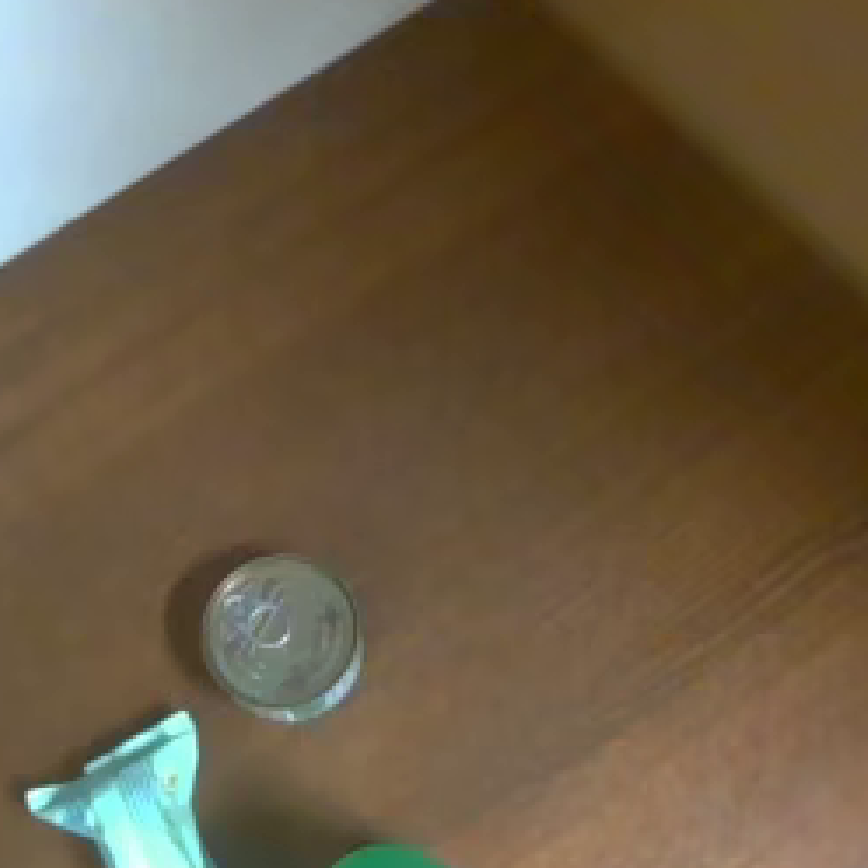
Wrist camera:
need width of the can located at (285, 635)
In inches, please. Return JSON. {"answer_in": 2.9}
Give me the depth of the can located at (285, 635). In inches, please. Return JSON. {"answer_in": 21.2}
